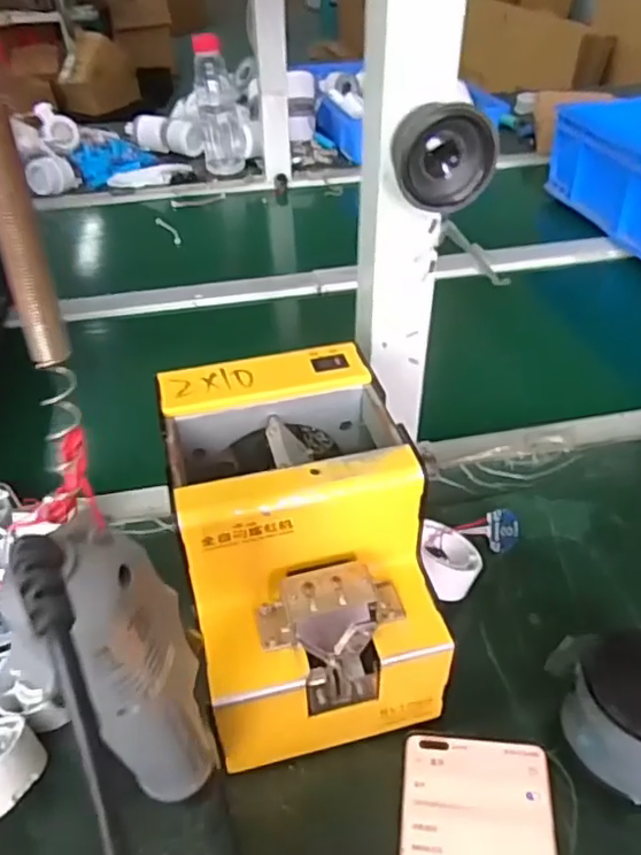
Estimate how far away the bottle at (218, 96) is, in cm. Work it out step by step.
Edge pixels: (207, 32), (229, 177)
Real span ≈ 23.2 cm
Span in the image = √((229 − 207)² + (177 − 32)²) = 147 px
Focal length ≈ 670 px
Distance = focal length × real span ÷ span in the image = 670 × 23.2 ÷ 147 = 105.7 cm
